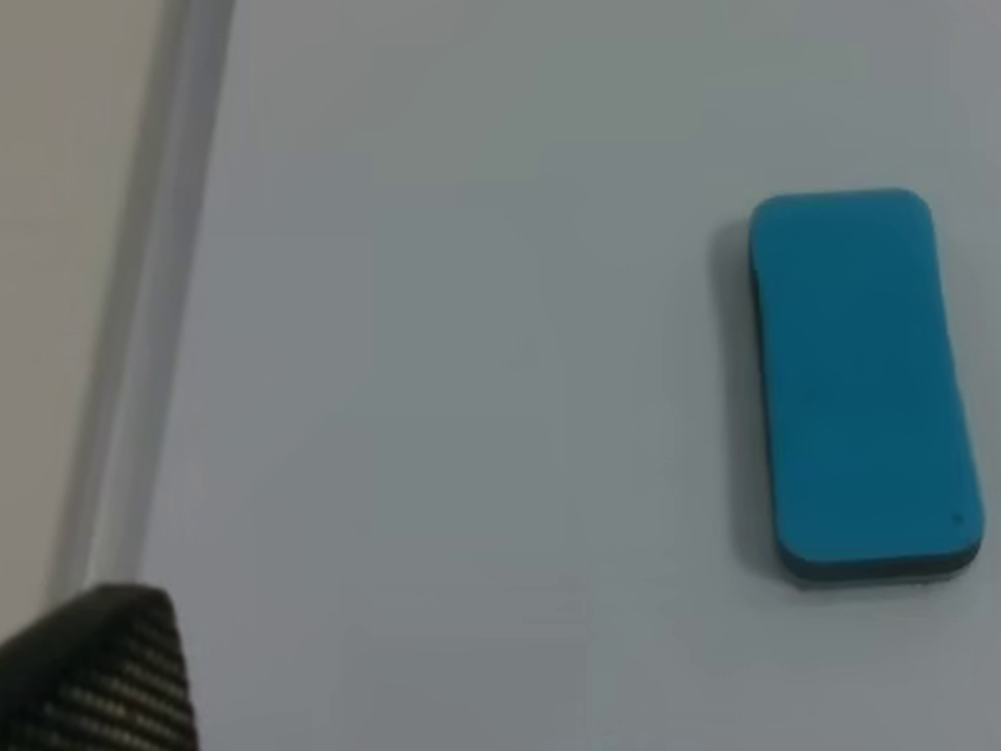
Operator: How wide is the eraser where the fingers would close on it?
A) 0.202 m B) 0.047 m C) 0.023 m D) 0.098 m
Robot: B)
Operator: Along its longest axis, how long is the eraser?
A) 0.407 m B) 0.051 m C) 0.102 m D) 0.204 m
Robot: C)
